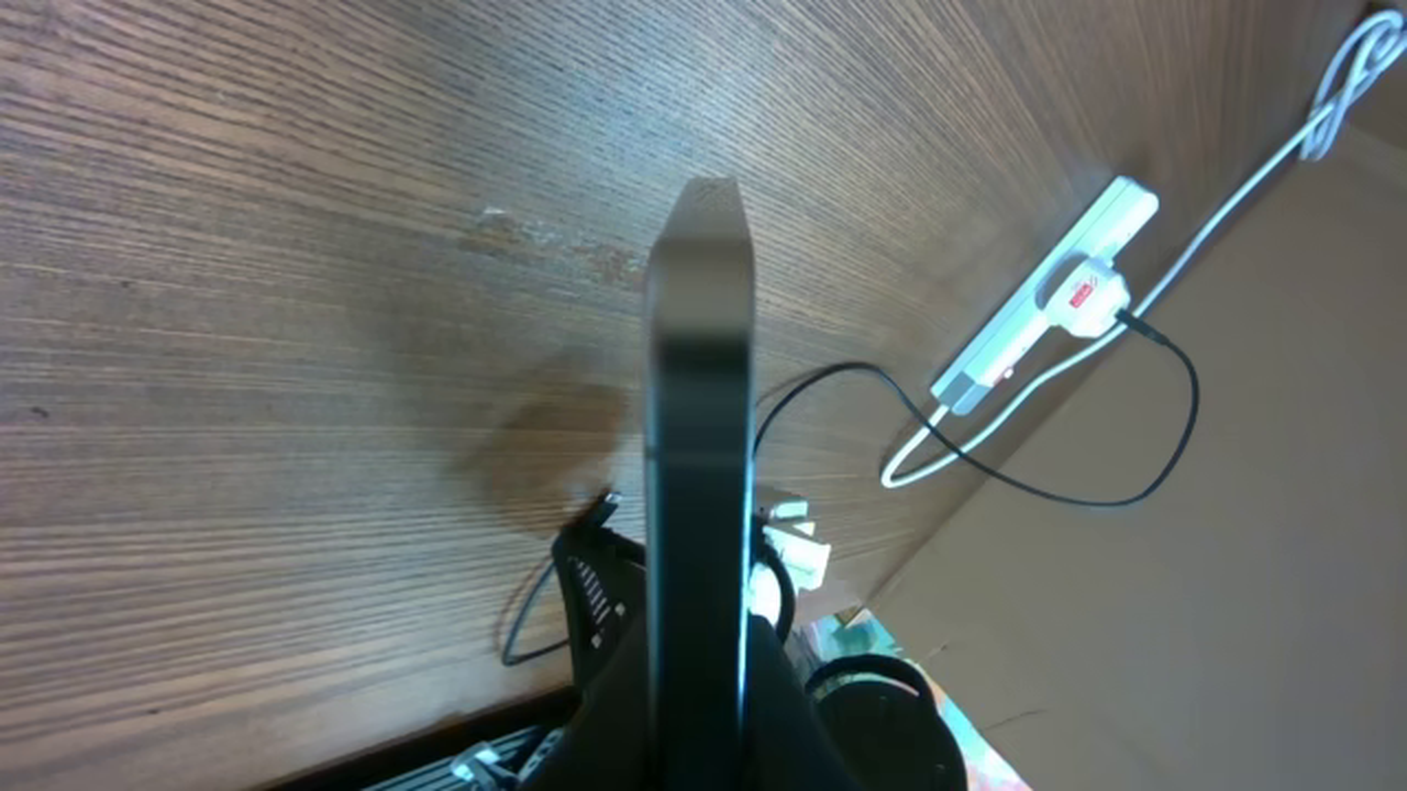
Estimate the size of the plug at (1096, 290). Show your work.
Actual size ≈ 4.8 cm
Edges: (1064, 326), (1114, 271)
Size in pixels = √((1114 − 1064)² + (326 − 271)²) = 74 px
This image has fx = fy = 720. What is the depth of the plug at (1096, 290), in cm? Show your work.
Distance from the camera = focal length × actual size / size in pixels = 720 × 4.8 / 74 = 46.7 cm
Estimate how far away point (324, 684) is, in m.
0.342
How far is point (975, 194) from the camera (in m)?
0.393
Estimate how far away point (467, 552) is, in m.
0.336
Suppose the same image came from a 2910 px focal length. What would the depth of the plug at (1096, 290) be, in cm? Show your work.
Distance from the camera = focal length × actual size / size in pixels = 2910 × 4.8 / 74 = 188.8 cm
